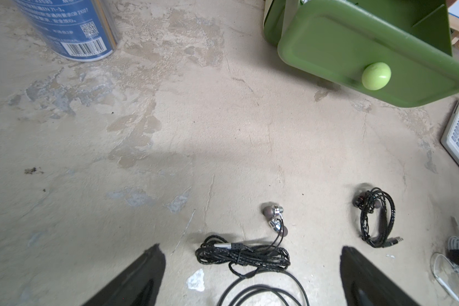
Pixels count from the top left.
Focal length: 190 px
The lateral move that lines the hand up with the light-green knob @ (375, 75) is 11.2 cm to the right.
The approach-axis offset between the TCP and the light-green knob @ (375, 75) is 12.0 cm.
According to the wrist camera, the light-green knob @ (375, 75) sits relative to the claw's center line at 6.9 cm up.
